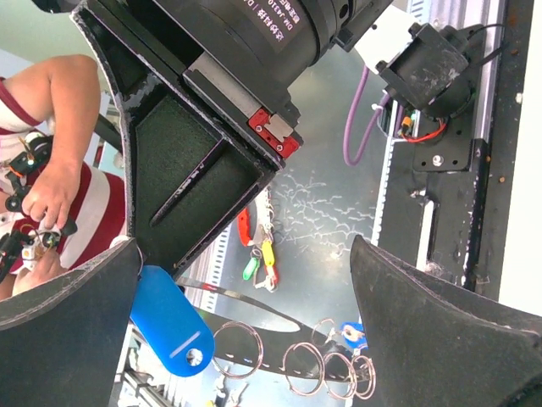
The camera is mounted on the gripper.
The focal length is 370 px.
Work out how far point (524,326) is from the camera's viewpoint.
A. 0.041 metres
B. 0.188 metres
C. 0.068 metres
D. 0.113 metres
C. 0.068 metres
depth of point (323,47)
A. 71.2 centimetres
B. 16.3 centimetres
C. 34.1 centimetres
B. 16.3 centimetres
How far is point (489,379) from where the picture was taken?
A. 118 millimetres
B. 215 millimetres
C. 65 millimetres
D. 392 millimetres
C. 65 millimetres
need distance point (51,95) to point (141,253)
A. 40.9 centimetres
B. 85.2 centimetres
B. 85.2 centimetres
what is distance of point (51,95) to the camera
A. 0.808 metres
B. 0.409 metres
A. 0.808 metres
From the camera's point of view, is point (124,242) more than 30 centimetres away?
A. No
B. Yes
A. No
